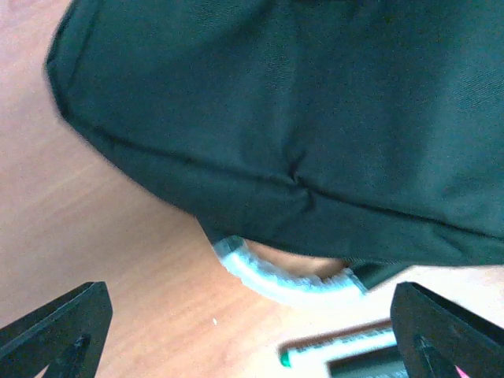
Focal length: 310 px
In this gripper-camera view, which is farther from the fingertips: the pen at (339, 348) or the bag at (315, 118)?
pen
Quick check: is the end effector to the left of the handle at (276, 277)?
yes
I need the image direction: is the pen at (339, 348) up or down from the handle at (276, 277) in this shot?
down
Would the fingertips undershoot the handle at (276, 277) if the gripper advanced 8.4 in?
no
